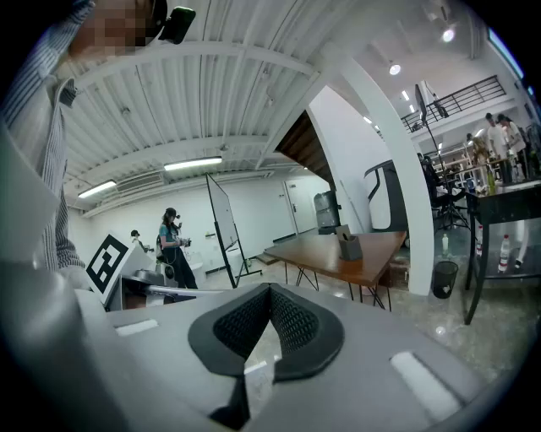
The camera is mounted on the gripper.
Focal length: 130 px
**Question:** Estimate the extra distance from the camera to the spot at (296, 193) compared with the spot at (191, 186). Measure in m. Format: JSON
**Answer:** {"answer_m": 1.45}

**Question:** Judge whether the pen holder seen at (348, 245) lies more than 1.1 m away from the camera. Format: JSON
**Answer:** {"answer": false}

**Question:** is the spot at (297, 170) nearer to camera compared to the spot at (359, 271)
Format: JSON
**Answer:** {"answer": false}

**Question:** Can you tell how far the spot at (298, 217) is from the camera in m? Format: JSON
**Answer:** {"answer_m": 4.44}

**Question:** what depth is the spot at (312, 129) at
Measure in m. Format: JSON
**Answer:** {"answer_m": 2.20}

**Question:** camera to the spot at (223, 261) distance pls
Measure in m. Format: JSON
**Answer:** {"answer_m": 3.28}

